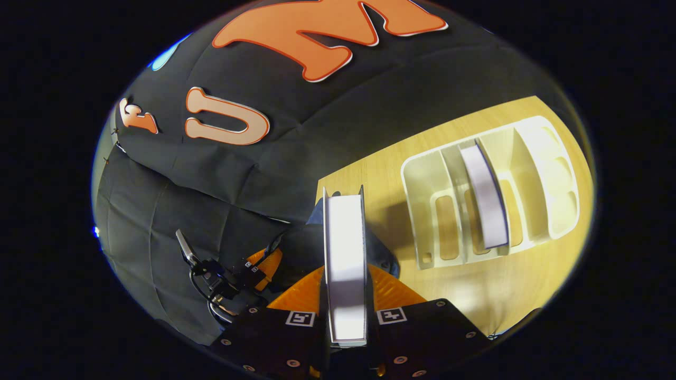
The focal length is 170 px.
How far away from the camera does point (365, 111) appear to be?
1.355ft

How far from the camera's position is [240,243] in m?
0.835

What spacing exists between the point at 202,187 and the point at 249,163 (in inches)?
11.95

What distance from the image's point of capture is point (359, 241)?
14.0 centimetres

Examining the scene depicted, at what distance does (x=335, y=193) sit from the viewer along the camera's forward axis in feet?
2.452

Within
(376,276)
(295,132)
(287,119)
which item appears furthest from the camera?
(295,132)

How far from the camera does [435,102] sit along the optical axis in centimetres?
35.4

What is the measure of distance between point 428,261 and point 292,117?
0.532 meters

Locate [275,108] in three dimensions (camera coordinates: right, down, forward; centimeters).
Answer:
(-16.6, -25.7, 37.5)

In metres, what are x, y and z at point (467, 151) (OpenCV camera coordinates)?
(0.190, -0.073, 0.191)

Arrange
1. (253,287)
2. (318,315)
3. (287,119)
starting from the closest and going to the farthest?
(318,315) < (253,287) < (287,119)

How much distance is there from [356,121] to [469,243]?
48.2 centimetres

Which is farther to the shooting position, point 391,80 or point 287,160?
point 287,160

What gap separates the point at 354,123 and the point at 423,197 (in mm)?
307

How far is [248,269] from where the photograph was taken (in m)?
0.266

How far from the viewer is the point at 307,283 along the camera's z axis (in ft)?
0.357

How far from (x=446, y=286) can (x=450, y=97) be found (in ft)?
1.875

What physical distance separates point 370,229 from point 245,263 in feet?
1.273

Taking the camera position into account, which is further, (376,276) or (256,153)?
(256,153)

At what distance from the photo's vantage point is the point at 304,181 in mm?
827

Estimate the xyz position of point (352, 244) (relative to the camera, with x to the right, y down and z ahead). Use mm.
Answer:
(12, 47, 138)

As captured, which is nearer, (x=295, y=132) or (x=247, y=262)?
(x=247, y=262)

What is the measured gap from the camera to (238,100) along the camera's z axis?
0.309 meters
